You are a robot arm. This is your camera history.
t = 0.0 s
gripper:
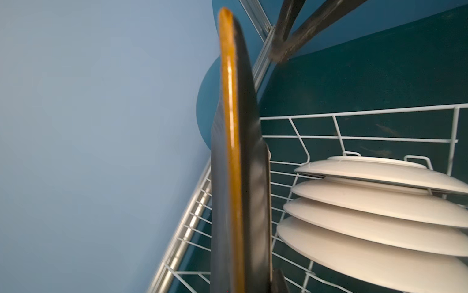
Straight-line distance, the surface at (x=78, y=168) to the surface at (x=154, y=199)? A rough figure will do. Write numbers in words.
One hundred forty-two millimetres
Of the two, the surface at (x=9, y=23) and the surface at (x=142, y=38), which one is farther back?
The surface at (x=142, y=38)
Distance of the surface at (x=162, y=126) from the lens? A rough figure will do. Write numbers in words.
Four hundred sixty millimetres
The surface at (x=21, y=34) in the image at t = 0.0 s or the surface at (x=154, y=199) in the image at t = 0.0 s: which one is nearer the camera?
The surface at (x=21, y=34) in the image at t = 0.0 s
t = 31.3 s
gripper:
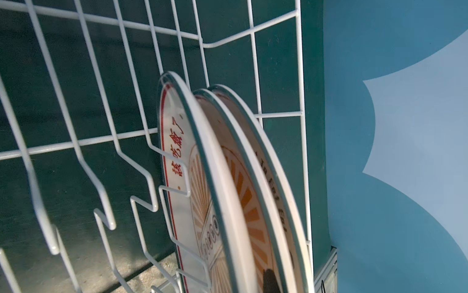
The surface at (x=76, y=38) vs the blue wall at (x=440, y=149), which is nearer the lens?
The surface at (x=76, y=38)
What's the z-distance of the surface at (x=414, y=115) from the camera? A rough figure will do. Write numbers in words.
Three hundred eighty-seven millimetres
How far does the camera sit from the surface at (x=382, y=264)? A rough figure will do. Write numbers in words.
Five hundred seven millimetres
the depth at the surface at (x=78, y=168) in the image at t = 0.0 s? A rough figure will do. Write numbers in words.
Three hundred sixty-seven millimetres
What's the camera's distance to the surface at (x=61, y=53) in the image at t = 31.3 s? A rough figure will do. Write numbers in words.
One hundred sixty-one millimetres
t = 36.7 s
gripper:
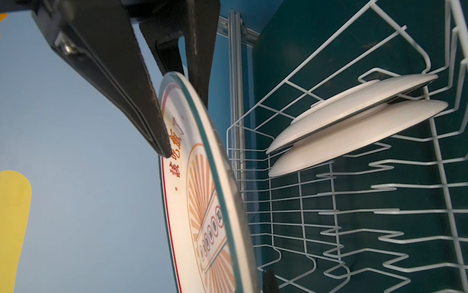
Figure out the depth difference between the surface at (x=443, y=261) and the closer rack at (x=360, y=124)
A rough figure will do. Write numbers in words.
Fifty-three millimetres
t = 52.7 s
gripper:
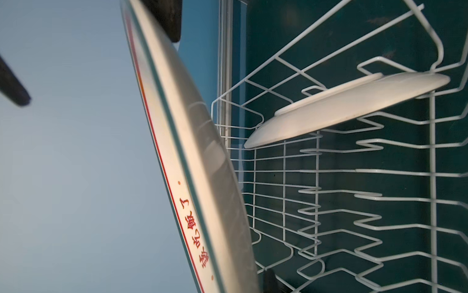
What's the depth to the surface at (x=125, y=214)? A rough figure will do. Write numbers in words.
Four hundred thirty-nine millimetres
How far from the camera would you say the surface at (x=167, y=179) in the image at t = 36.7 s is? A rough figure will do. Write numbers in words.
Two hundred seven millimetres
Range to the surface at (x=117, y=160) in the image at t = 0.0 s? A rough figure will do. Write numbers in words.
Four hundred four millimetres
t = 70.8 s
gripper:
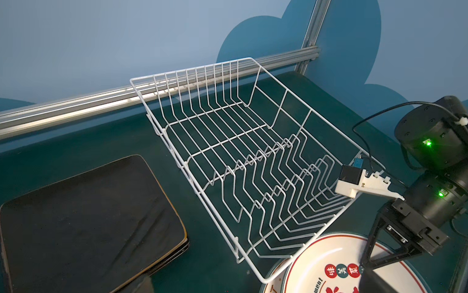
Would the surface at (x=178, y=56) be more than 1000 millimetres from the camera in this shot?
No
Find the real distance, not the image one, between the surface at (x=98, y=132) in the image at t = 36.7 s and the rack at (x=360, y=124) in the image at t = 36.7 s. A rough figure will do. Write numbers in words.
Four hundred eighty-five millimetres
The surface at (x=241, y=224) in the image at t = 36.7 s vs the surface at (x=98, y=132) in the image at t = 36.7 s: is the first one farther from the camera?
No
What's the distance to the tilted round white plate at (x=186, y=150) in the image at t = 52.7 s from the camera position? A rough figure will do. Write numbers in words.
Sixty-four millimetres
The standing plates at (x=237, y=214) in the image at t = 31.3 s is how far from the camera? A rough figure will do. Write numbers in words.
Seventy-four millimetres
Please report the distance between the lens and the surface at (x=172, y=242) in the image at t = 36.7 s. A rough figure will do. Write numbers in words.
Two hundred thirteen millimetres
